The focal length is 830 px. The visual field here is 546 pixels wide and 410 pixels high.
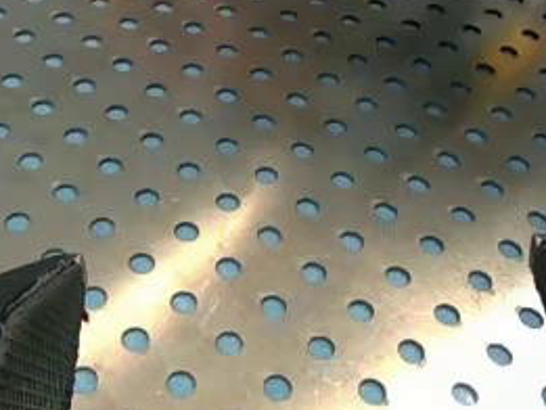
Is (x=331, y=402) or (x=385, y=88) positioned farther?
(x=385, y=88)

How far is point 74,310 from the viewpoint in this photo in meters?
0.104

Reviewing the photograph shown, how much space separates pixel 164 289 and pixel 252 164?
0.048 m

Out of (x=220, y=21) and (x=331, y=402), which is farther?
(x=220, y=21)

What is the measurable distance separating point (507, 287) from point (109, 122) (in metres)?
0.116

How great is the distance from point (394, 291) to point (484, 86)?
0.306ft

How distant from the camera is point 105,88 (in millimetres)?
240

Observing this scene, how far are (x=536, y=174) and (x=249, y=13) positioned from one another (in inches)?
4.16

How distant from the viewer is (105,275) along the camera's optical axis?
7.75 inches

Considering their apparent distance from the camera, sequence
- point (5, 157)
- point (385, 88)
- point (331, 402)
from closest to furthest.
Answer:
1. point (331, 402)
2. point (5, 157)
3. point (385, 88)

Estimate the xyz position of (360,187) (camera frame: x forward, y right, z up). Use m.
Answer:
(0.226, 0.024, 0.005)

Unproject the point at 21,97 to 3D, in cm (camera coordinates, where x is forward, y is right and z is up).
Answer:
(23.4, -7.3, 3.1)

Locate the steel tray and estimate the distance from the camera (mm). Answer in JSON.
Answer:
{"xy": [252, 260], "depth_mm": 205}

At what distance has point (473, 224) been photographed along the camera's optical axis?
22.4 cm

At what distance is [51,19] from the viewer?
0.258 metres

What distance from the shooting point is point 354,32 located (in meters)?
0.275

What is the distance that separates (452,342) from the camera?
0.199 metres

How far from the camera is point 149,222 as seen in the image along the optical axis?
20.9cm
